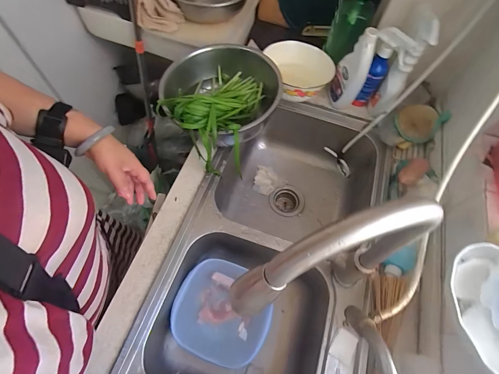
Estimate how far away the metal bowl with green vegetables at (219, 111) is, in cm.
69.9
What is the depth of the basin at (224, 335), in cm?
64.6
